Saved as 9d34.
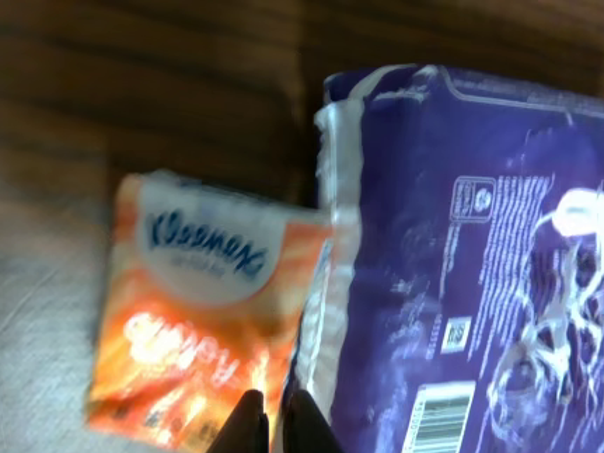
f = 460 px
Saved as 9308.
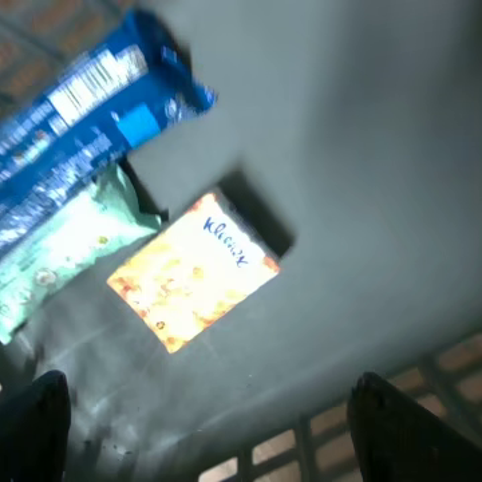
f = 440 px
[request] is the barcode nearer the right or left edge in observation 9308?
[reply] left
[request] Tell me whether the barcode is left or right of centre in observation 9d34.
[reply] right
